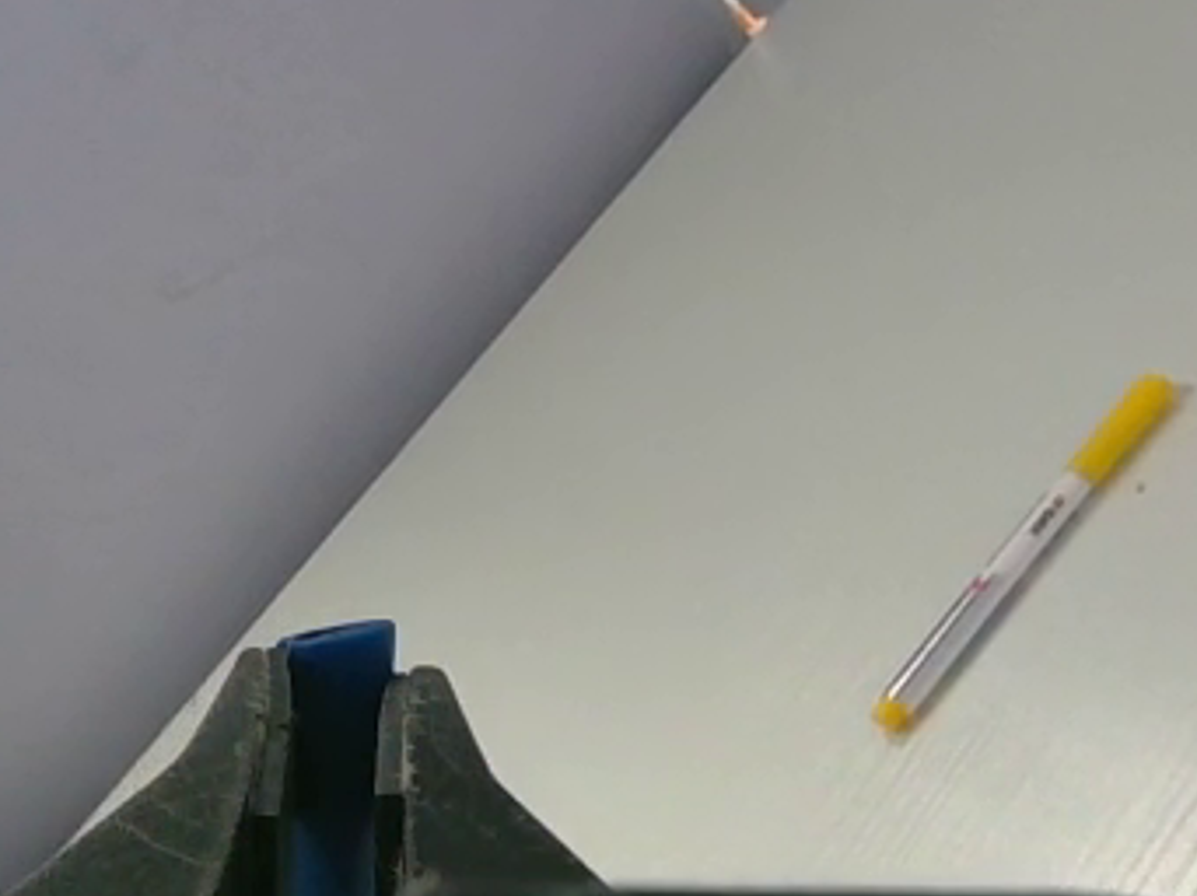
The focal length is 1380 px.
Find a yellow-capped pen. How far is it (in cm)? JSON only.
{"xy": [1146, 404], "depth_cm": 42.9}
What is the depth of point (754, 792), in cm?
44.1
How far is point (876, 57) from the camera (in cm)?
71.6
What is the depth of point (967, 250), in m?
0.554
